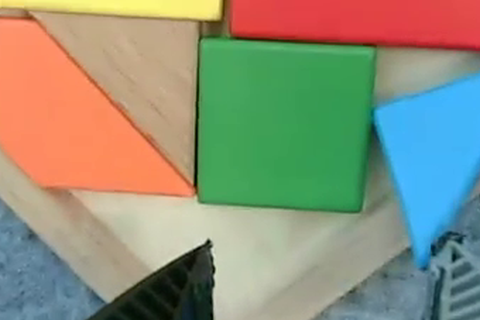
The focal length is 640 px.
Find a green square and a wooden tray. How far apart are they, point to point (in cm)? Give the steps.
Green square: pixel (285, 120), depth ≈ 13.0 cm
Wooden tray: pixel (277, 303), depth ≈ 14.5 cm
Difference in the image plane ≈ 4.1 cm
Depth difference = 14.5 - 13.0 = 1.5 cm
Total distance = sqrt(difference in the image plane^2 + depth difference^2) = sqrt(4.1^2 + 1.5^2) = 4.4 cm
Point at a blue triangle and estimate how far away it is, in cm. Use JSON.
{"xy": [446, 148], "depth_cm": 12.5}
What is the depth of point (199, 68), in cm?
12.9
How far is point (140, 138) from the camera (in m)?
0.13
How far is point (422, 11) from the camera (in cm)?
12.3
